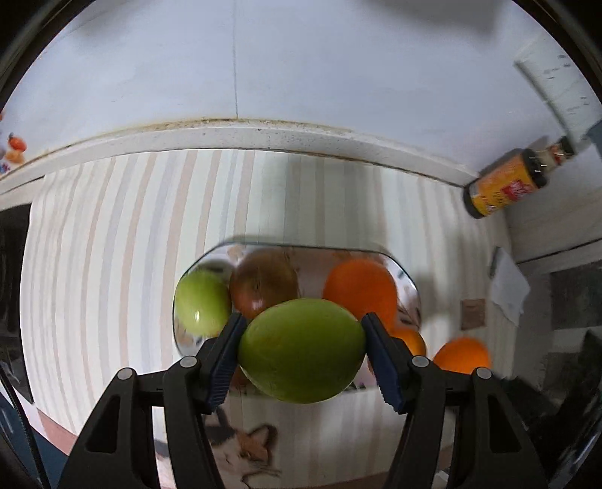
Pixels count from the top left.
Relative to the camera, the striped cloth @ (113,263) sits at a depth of 8.6 inches.
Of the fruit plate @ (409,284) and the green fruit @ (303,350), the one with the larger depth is the fruit plate.
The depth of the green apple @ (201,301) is 7.0 inches.
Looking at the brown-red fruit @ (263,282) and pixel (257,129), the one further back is pixel (257,129).
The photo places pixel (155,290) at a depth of 8.9 inches.
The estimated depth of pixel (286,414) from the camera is 8.7 inches.
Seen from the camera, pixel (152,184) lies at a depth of 9.8 inches.
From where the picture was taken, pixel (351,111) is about 9.0 inches away.
